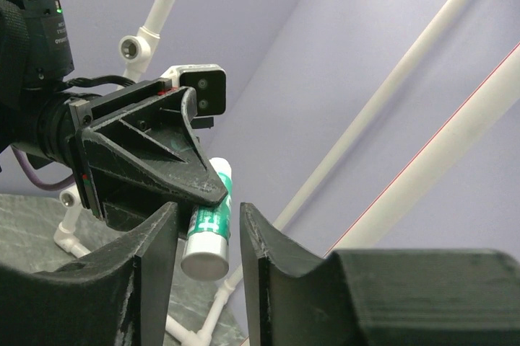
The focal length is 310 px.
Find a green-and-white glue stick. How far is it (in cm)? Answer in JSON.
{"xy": [204, 264], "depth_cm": 12.8}
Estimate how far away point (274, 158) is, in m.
0.78
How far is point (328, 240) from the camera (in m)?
0.65
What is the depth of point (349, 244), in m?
0.28
